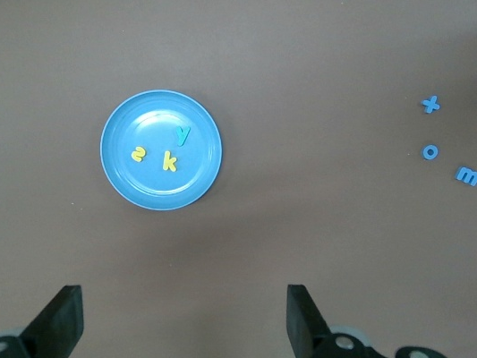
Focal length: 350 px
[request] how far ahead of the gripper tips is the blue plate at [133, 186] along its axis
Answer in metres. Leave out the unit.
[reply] 0.421
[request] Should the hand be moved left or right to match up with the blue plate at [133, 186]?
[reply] left
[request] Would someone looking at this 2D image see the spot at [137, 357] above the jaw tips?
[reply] no
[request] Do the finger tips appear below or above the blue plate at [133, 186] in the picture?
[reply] below
